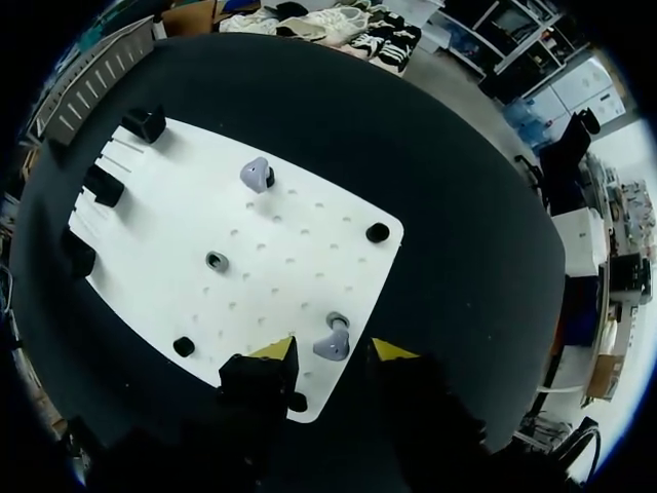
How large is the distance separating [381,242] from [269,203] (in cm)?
7.8

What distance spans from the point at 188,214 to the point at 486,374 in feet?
0.99

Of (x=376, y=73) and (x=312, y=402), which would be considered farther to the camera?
(x=376, y=73)

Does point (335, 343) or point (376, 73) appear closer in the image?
point (335, 343)

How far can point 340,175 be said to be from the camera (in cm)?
15.0

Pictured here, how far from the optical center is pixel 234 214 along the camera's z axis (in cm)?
12.6

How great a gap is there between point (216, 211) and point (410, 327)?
0.16 metres

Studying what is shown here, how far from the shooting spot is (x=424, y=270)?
0.15m

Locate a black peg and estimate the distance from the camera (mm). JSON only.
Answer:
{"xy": [379, 232], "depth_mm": 132}

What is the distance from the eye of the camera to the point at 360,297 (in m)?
0.14

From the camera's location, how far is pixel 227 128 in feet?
0.45

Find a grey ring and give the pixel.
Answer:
(217, 262)

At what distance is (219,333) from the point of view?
116 millimetres

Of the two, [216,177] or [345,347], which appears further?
[216,177]

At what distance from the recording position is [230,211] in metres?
0.12

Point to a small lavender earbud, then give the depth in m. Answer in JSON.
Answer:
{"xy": [331, 346], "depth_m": 0.097}

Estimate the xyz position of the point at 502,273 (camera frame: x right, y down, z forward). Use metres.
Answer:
(0.177, 0.017, 0.176)

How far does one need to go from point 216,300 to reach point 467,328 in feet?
0.66

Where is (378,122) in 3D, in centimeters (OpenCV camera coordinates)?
(4.0, -12.1, 16.3)

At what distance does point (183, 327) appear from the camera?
0.365ft
